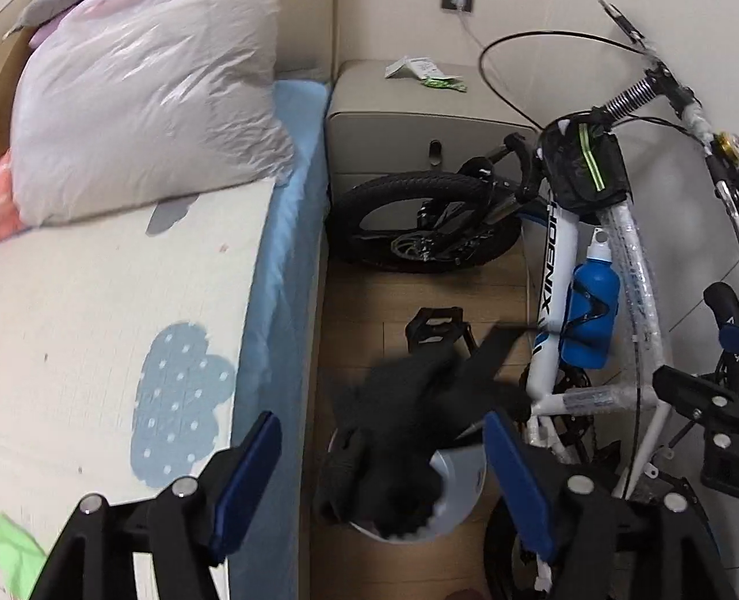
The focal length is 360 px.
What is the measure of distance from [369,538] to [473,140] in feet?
2.736

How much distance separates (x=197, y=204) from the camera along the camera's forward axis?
419mm

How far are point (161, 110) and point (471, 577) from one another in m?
0.935

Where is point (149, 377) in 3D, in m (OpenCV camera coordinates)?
(-0.206, 0.068, 0.277)

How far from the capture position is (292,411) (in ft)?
1.309

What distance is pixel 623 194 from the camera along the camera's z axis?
34.0 centimetres

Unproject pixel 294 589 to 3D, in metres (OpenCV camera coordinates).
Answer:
(-0.095, 0.343, 0.310)

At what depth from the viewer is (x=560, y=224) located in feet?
1.466

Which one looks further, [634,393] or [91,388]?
[634,393]

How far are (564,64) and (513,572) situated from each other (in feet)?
3.771

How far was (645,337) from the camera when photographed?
323 millimetres

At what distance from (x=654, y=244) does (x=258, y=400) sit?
0.621 m

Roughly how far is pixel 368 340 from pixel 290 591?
0.616 meters

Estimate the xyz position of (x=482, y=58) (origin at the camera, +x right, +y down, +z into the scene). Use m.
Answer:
(0.302, -0.681, 0.781)

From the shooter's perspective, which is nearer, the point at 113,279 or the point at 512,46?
the point at 113,279

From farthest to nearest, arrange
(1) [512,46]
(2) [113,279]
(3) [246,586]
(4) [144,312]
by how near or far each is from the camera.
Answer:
1. (1) [512,46]
2. (2) [113,279]
3. (4) [144,312]
4. (3) [246,586]

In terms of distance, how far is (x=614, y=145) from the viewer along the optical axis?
387 mm

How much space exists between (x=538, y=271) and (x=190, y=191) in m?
0.782

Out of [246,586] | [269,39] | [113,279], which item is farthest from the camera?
[269,39]

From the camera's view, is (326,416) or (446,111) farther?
(326,416)

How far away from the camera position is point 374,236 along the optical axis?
78.8cm

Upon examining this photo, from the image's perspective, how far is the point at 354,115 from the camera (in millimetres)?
614

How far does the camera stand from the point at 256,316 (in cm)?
33.6
